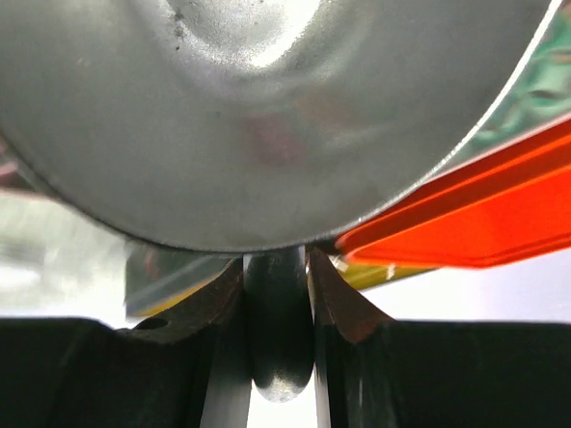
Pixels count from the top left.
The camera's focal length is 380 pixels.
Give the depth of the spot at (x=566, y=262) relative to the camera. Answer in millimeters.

490 millimeters.

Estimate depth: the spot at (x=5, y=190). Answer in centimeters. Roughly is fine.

19 centimeters.

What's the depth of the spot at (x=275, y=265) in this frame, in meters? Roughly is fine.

0.11 meters.

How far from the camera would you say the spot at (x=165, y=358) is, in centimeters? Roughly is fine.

5 centimeters.

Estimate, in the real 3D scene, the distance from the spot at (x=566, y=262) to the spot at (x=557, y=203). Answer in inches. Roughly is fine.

12 inches.

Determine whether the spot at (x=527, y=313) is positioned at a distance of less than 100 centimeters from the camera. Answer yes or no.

Yes.

